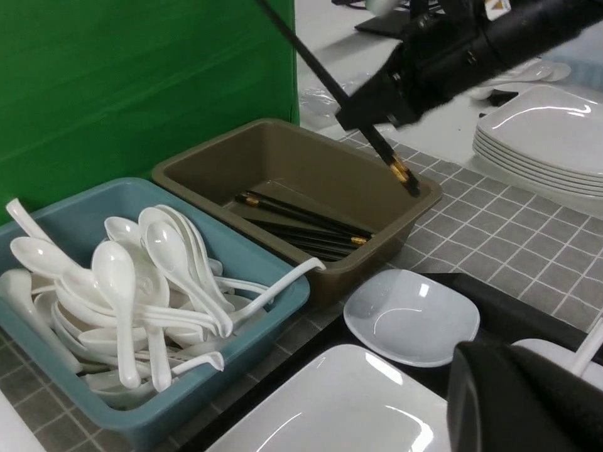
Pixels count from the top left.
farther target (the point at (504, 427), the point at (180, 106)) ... The point at (180, 106)
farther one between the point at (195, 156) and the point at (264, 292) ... The point at (195, 156)
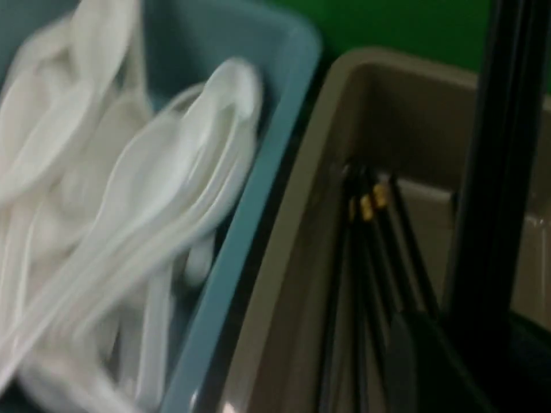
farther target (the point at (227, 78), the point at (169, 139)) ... The point at (227, 78)
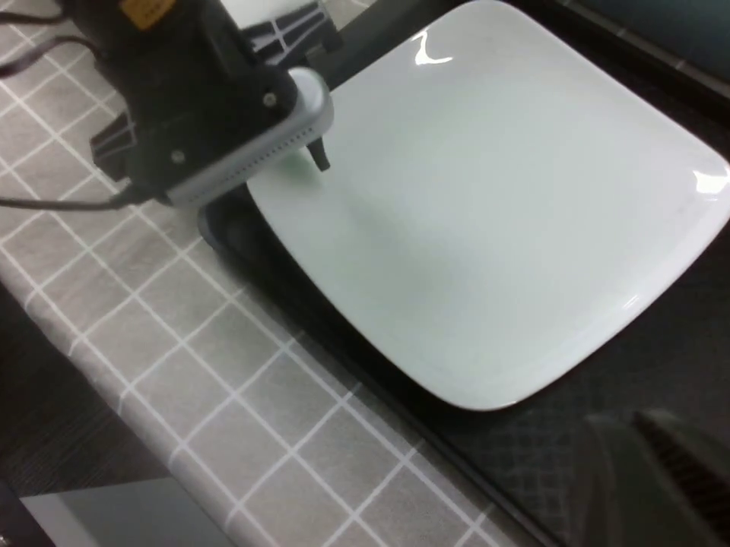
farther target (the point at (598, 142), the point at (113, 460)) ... The point at (113, 460)
